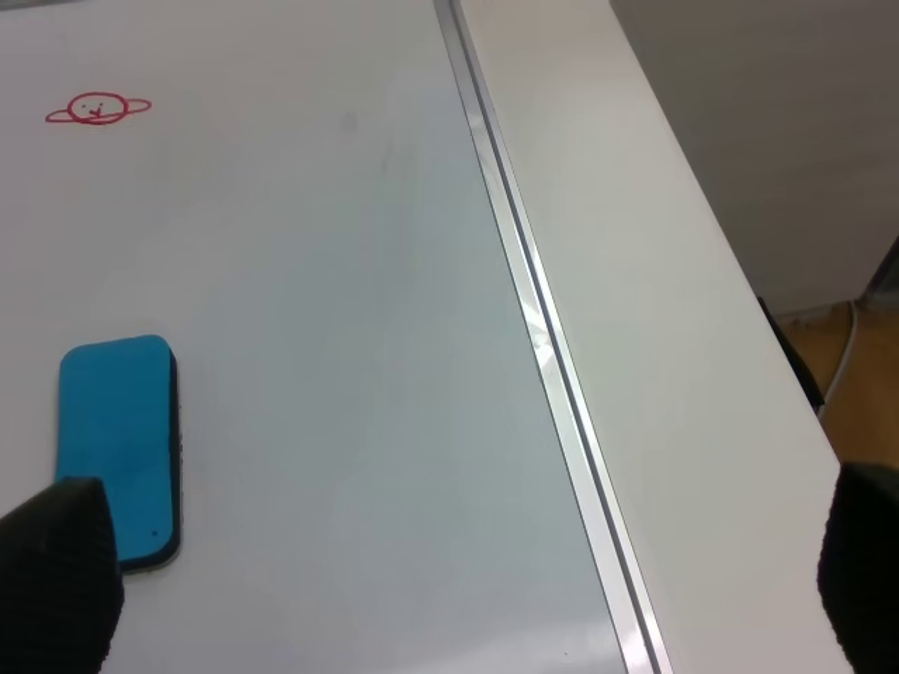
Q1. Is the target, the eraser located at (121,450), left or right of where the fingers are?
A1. left

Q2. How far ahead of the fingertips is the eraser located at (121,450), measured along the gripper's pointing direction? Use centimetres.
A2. 25.1

